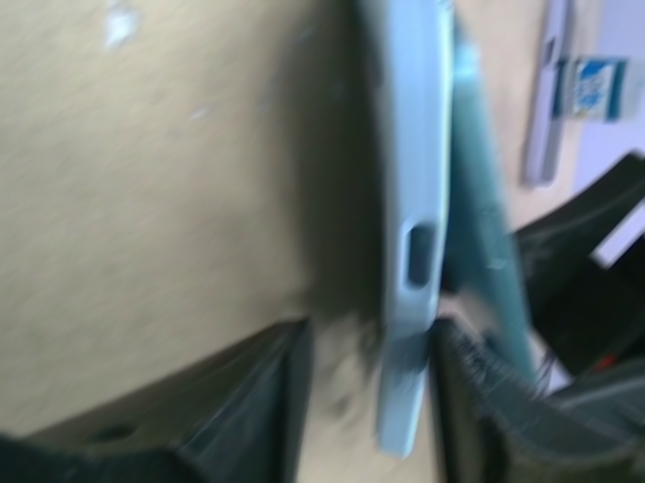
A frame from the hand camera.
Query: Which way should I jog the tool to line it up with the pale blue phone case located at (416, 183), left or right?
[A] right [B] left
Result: A
